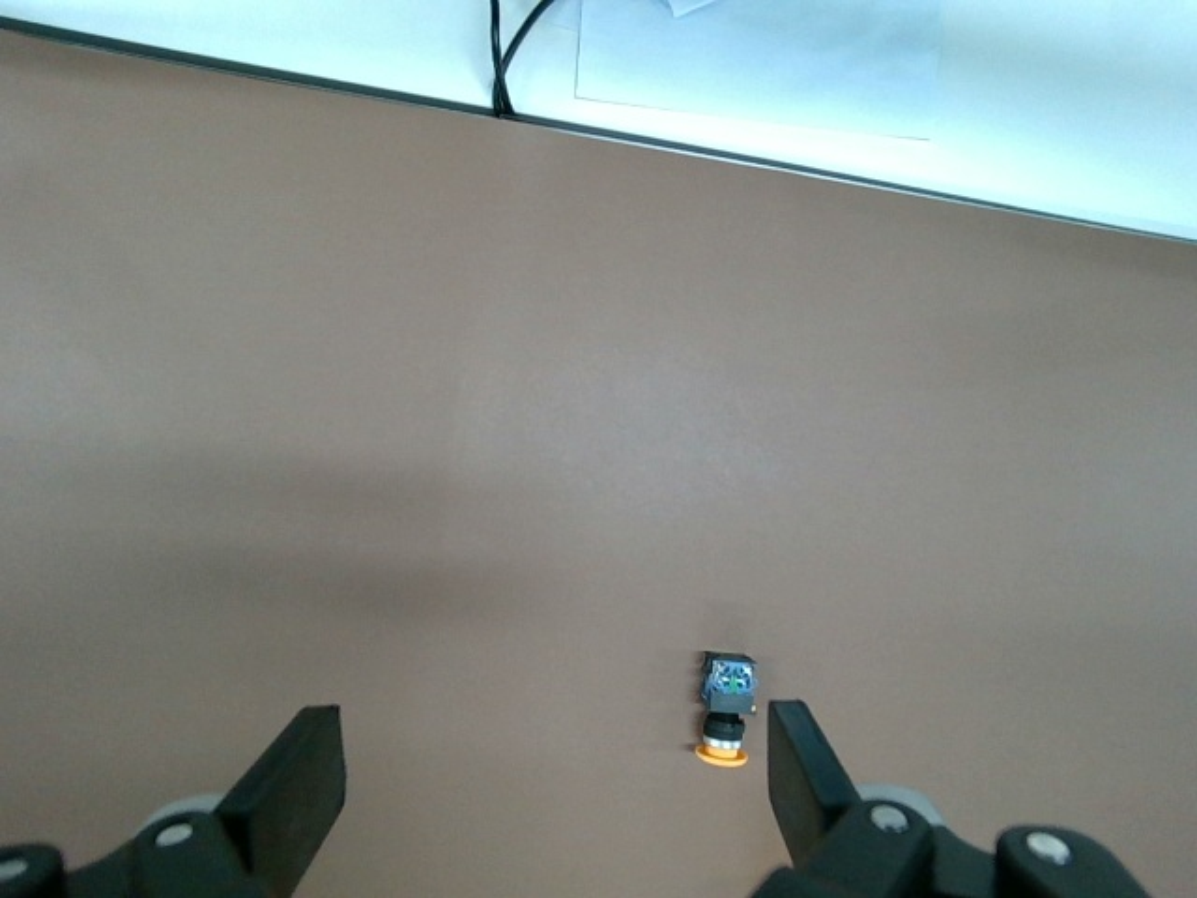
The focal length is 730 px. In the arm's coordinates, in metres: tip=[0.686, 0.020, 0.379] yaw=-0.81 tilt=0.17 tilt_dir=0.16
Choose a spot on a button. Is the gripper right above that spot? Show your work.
Button: pixel (726, 708)
Where the gripper would land: (537, 543)
Gap right in the picture: about 0.136 m
Gap up in the picture: about -0.123 m
Picture right, in the arm's axes = (cos(yaw), sin(yaw)) = (cos(-0.81), sin(-0.81)) = (0.689, -0.724)
Picture up, in the arm's axes = (-sin(yaw), cos(yaw)) = (0.724, 0.689)
Move = gap right * picture right + gap up * picture up = 0.136 * (0.689, -0.724) + (-0.123) * (0.724, 0.689) = (0.005, -0.183) m
Goal = tip + move = (0.686, 0.020) + (0.005, -0.183) = (0.691, -0.163) m
Length of the move = sqrt(0.005^2 + (-0.183)^2) = 0.183 m
Lined up (within 0.02 m)? 0.183 >= 0.02, so no
